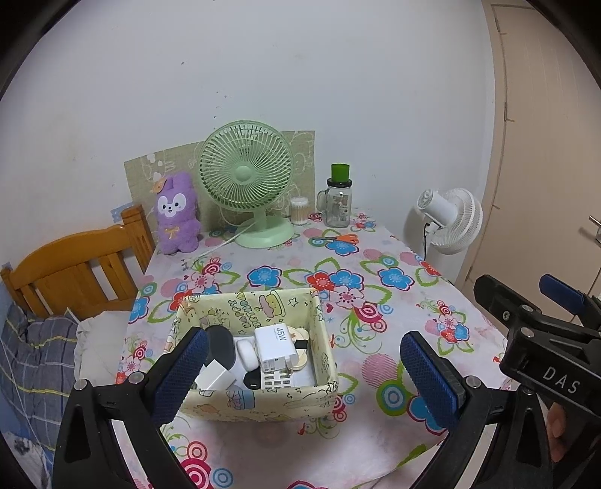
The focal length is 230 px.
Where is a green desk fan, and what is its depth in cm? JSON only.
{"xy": [248, 180], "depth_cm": 45.6}
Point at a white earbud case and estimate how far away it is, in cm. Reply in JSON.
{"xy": [248, 353], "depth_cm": 28.7}
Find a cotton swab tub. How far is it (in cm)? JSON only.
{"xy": [299, 210], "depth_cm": 69.1}
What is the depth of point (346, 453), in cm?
20.7
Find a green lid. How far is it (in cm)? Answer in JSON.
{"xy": [340, 173], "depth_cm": 60.1}
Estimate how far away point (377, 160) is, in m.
0.76
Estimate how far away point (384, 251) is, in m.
0.57
